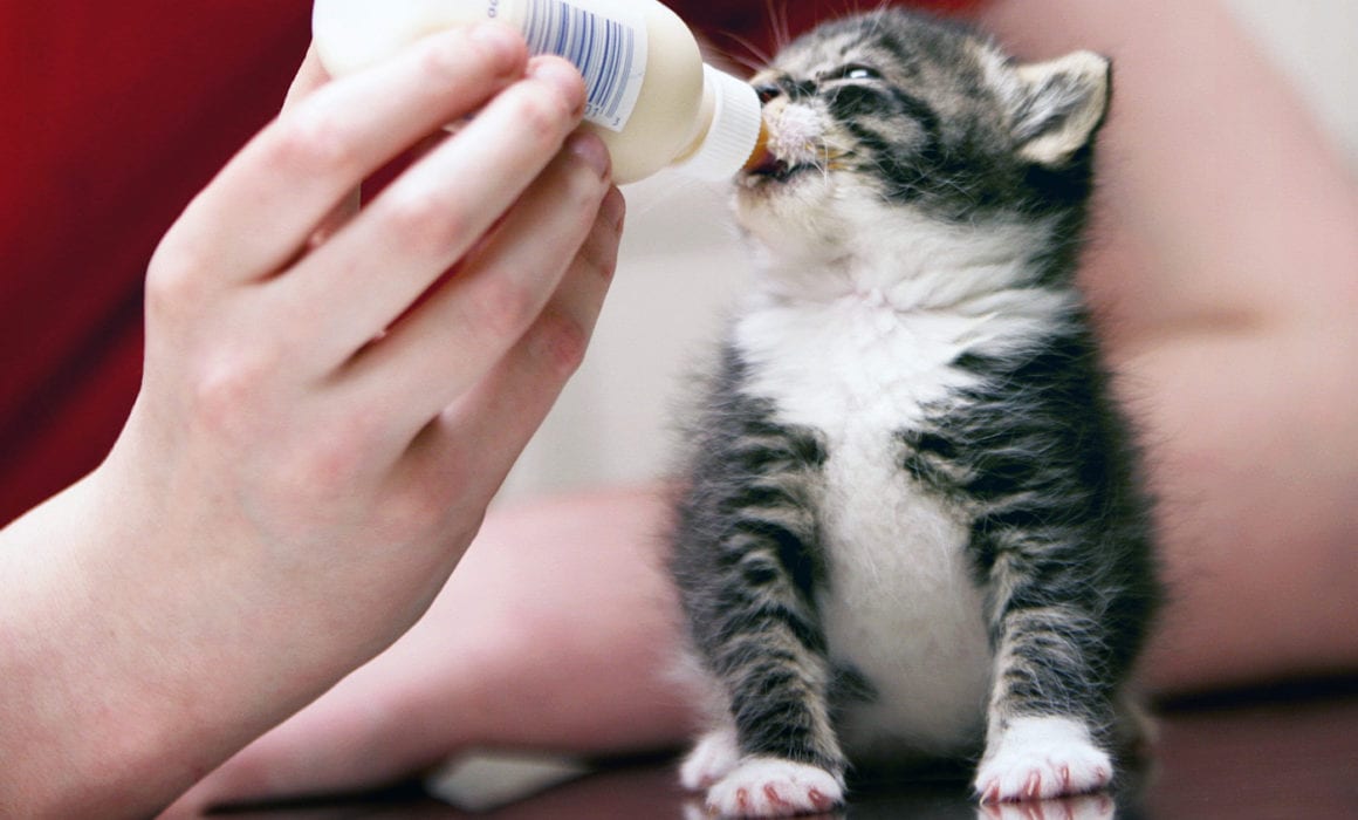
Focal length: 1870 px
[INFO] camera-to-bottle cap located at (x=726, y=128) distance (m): 0.392
